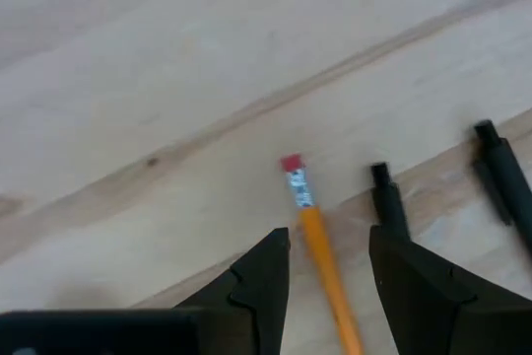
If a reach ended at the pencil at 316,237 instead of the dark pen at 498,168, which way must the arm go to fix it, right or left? Right
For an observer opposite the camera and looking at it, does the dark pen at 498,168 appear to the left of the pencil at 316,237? Yes
